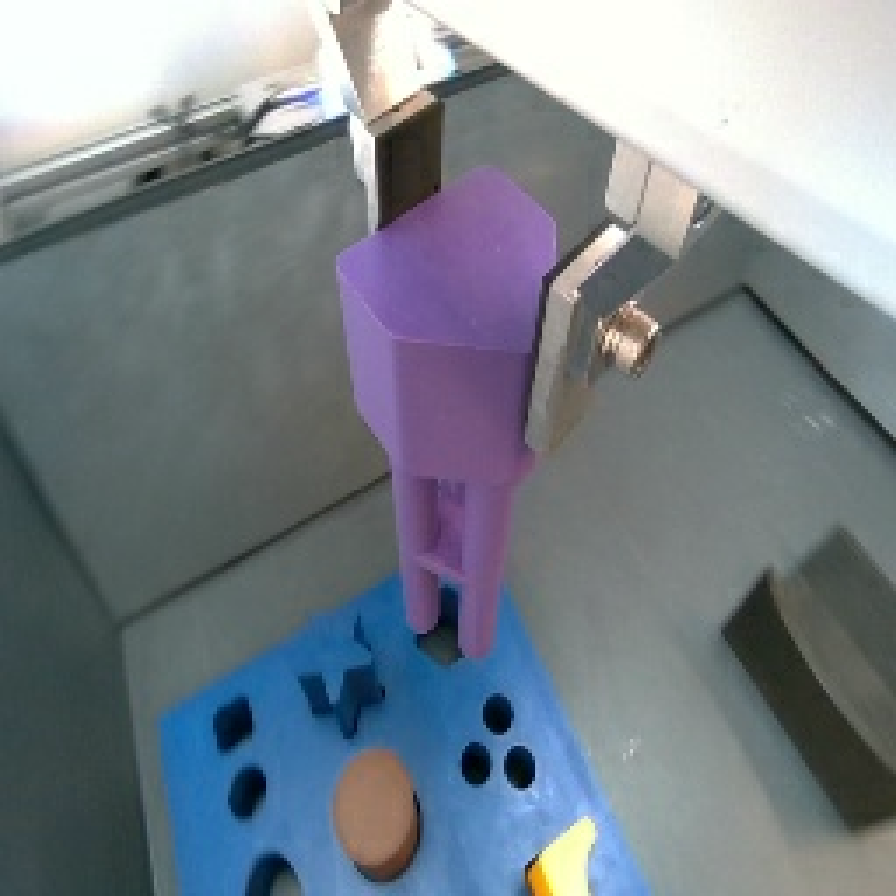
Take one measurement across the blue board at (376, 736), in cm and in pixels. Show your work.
Actual size ≈ 25.4 cm
Opposite edges: (162, 736), (575, 736)
Apparent size = 575 − 162 = 413 px
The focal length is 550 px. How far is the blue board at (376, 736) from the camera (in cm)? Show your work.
Distance from the camera = focal length × actual size / apparent size = 550 × 25.4 / 413 = 33.8 cm
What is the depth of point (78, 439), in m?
0.40
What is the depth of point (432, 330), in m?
0.13
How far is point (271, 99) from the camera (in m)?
0.67
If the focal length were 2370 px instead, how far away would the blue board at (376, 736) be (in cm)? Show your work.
Distance from the camera = focal length × actual size / apparent size = 2370 × 25.4 / 413 = 145.8 cm
